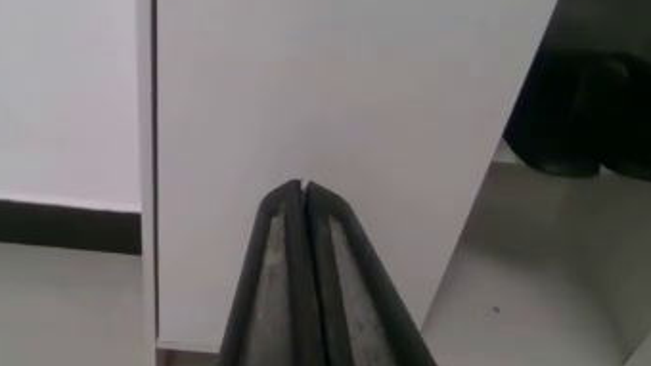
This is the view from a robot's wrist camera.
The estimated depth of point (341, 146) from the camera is 36.8 cm.
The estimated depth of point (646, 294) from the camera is 54.4 cm.
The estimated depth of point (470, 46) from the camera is 34.0 cm.
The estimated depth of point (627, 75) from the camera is 51.8 cm.
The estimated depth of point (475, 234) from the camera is 64.4 cm.
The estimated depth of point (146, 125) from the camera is 34.2 cm.
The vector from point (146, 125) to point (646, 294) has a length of 43.4 cm.
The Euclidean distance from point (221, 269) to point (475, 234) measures 31.5 cm.
